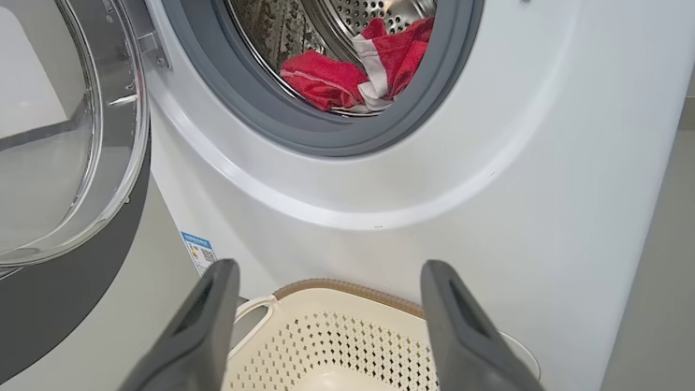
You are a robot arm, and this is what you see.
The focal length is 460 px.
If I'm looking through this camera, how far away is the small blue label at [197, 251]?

69.6 cm

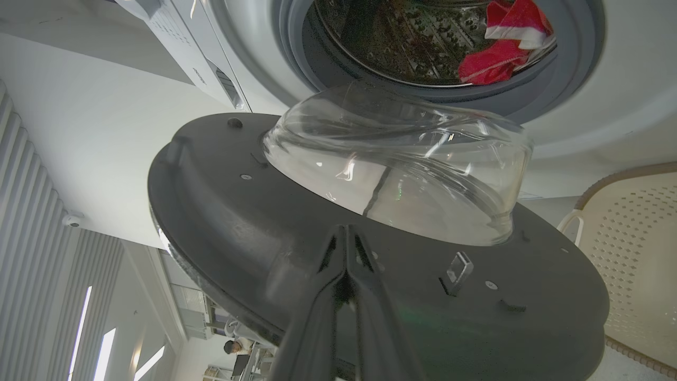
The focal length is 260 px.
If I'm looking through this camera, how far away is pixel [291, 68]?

31.6 cm

